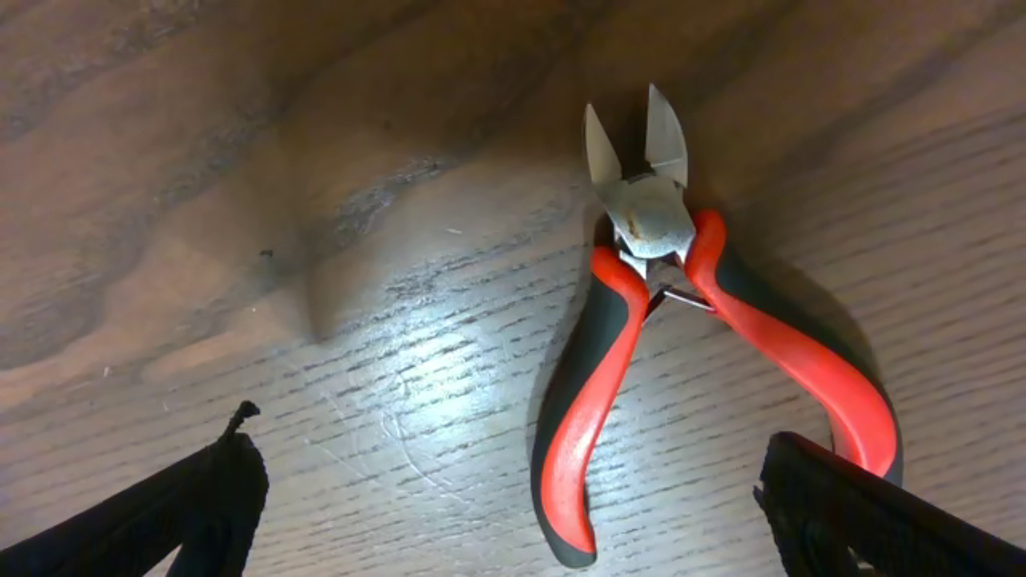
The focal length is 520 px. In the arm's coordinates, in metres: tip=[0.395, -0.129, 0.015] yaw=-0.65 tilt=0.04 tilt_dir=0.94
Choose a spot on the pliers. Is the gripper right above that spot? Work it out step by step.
Pliers: pixel (658, 233)
Going straight down, the gripper lands at: (508, 393)
Error right in the picture ~ 0.027 m
Error up in the picture ~ 0.042 m
Picture right, in the arm's axes = (cos(yaw), sin(yaw)) = (cos(-0.65), sin(-0.65)) = (0.796, -0.605)
Picture up, in the arm's axes = (-sin(yaw), cos(yaw)) = (0.605, 0.796)
Move = error right * picture right + error up * picture up = 0.027 * (0.796, -0.605) + 0.042 * (0.605, 0.796) = (0.047, 0.017) m
Goal = tip + move = (0.395, -0.129) + (0.047, 0.017) = (0.442, -0.112) m
Distance to move = sqrt(0.047**2 + 0.017**2) = 0.050 m
Lined up (within 0.02 m)? 0.050 >= 0.02, so no
